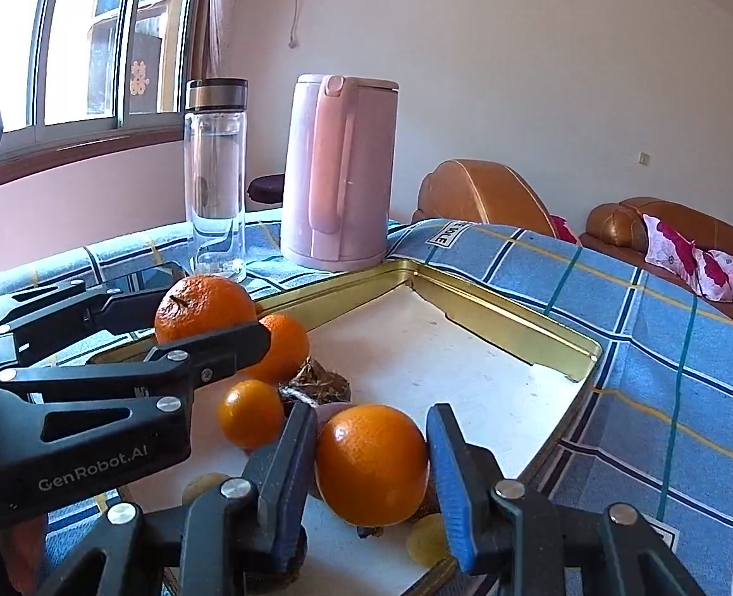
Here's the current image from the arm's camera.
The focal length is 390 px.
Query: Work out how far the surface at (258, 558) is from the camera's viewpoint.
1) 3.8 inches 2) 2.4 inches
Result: 2
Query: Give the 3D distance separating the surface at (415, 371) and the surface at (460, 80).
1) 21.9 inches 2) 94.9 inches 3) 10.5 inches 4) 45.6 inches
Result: 2
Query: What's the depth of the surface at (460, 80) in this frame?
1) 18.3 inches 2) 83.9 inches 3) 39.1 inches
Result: 2
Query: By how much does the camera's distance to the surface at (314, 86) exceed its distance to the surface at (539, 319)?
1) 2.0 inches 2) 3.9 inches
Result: 2
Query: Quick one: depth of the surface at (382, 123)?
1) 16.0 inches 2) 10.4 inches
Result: 1
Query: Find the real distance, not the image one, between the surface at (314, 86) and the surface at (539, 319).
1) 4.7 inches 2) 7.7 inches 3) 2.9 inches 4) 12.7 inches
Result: 4
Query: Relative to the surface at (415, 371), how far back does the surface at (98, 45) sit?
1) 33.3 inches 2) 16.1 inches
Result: 1
